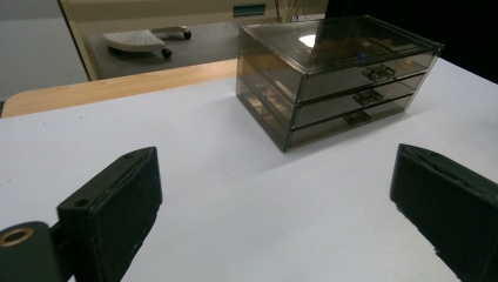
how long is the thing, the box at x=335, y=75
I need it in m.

About 0.270 metres, I think.

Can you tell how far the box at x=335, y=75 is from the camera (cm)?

That's 25.9 centimetres.

